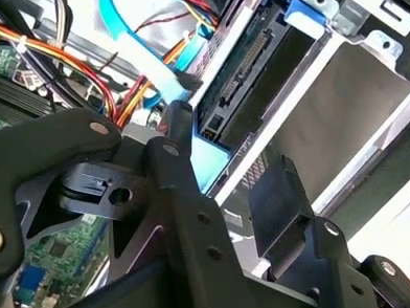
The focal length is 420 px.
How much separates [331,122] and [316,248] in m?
0.18

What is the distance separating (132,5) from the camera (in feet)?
1.05

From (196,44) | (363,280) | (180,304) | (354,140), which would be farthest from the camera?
(196,44)

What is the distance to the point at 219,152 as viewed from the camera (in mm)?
204

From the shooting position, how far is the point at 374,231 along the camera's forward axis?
42.9cm

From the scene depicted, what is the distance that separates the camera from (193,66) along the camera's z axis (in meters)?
0.25

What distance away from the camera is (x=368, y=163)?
0.20m

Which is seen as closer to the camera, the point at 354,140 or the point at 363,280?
the point at 363,280

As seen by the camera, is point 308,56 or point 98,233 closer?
point 308,56

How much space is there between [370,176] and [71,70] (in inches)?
9.10

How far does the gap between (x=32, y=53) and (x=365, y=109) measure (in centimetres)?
19.6

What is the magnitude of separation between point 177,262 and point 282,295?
1.05 inches

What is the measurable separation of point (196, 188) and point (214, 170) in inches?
4.20

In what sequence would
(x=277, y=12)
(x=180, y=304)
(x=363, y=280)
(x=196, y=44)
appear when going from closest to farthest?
1. (x=180, y=304)
2. (x=363, y=280)
3. (x=277, y=12)
4. (x=196, y=44)

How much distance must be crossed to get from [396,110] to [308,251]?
0.332 feet

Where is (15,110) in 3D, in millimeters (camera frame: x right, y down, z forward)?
(-155, -35, 336)

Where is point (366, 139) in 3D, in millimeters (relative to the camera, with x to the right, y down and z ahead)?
(77, -7, 198)

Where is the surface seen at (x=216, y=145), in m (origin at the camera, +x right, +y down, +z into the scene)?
(0.006, -0.004, 0.205)

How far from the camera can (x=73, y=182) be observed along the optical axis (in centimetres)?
10.3

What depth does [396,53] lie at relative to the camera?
18.1cm

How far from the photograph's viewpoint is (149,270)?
0.258 feet

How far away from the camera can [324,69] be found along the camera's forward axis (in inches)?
12.82

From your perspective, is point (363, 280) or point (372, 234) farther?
point (372, 234)
